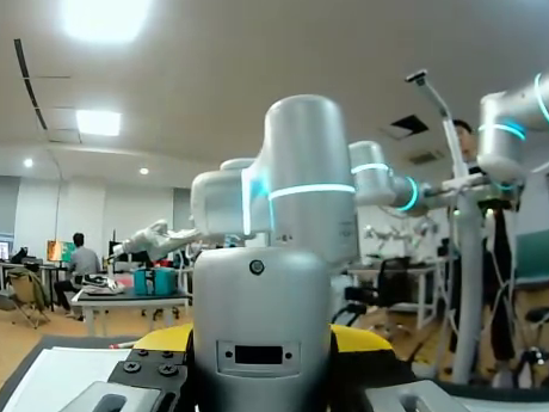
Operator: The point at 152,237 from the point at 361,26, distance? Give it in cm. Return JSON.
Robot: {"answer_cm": 217.6}
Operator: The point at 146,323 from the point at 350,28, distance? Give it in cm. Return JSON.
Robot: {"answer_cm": 400.6}
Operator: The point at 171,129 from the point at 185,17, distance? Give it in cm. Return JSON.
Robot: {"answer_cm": 186.5}
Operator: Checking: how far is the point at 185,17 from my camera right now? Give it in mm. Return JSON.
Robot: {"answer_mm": 1405}
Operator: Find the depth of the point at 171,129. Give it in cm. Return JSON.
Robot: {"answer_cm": 308.0}
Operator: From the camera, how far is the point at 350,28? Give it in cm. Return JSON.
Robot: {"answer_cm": 155.9}
